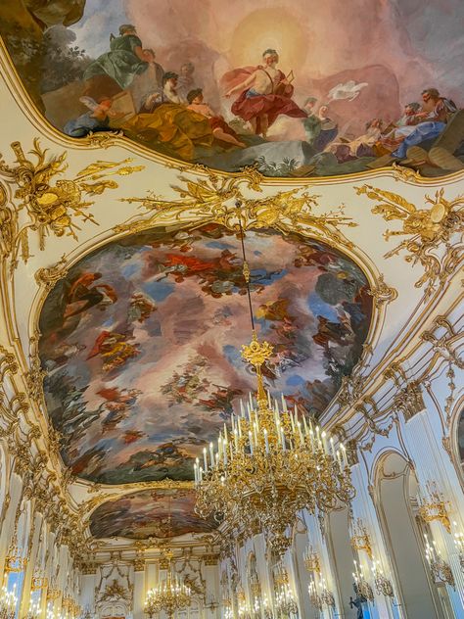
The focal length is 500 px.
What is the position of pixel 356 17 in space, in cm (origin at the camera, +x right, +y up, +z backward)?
(149, 349, -597)

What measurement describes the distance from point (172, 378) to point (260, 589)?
1181cm

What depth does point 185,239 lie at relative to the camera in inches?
372

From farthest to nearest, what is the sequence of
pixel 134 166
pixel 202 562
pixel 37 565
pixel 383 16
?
pixel 202 562 → pixel 37 565 → pixel 134 166 → pixel 383 16

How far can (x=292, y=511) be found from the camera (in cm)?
739

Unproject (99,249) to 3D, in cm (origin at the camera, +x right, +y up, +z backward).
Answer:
(-236, 107, -891)

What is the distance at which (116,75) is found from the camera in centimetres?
611

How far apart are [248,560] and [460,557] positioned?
624 inches

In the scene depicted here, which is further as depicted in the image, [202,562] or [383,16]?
[202,562]

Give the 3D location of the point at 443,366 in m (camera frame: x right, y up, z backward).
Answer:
(4.17, -1.13, -9.84)

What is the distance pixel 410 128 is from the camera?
284 inches

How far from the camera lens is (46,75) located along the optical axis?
19.3 feet

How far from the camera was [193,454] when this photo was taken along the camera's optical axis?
66.9 feet

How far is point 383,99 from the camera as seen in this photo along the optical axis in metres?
6.85

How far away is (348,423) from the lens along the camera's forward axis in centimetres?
1375

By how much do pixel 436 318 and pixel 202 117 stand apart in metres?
5.83

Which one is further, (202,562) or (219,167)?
(202,562)

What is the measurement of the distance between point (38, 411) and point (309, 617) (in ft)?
37.6

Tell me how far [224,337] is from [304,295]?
2857 millimetres

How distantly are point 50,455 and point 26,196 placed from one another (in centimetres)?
888

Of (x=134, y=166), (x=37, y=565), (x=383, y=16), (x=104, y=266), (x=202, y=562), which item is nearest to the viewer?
(x=383, y=16)

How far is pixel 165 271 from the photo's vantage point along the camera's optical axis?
409 inches

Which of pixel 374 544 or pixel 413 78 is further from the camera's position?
pixel 374 544
